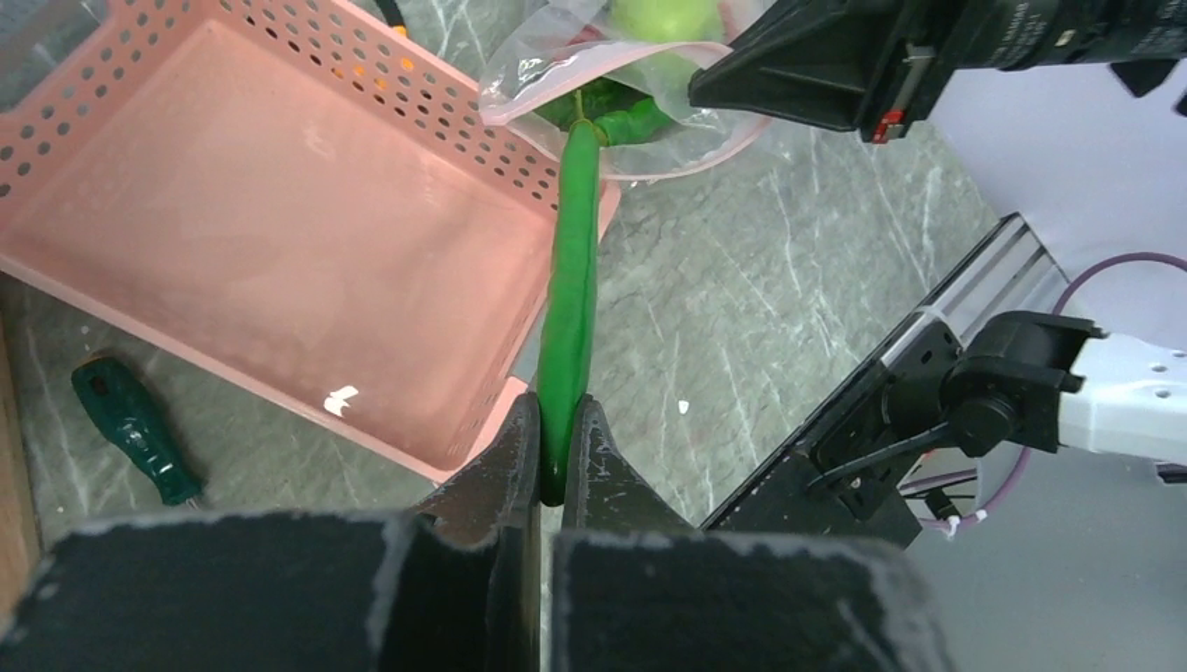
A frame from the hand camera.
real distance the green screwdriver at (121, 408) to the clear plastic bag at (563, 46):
28.5cm.
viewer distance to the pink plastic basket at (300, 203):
38.1cm.
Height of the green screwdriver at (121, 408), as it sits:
2.7cm.
